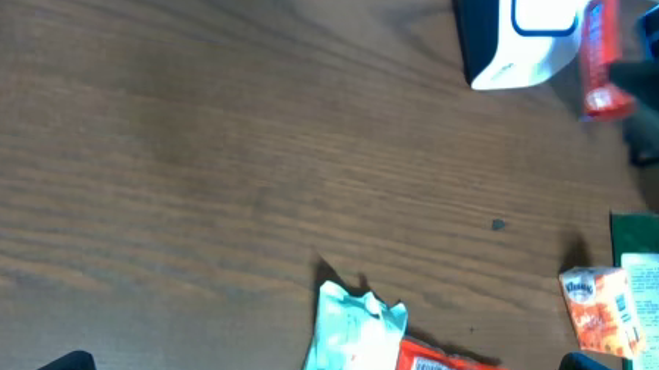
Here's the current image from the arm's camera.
In this picture, how far from the camera is the point at [512, 276]? Answer: about 16.9 inches
In this picture, how far from the camera is the point at [150, 171]? Answer: about 13.5 inches
In this picture, how far from the camera is the point at [308, 322]? Answer: about 14.3 inches
In this picture, how far from the camera is the point at [260, 201]? Answer: about 14.4 inches
In this picture, how far from the camera is the point at [6, 278]? Answer: about 11.9 inches
In this picture, how far from the camera is the point at [146, 282]? Answer: about 13.0 inches
How far into the scene is the point at [187, 351], counting from the camera? Answer: about 13.0 inches
What is the direct line distance between the point at [260, 201] and the point at [308, 322]? Answer: about 3.9 inches
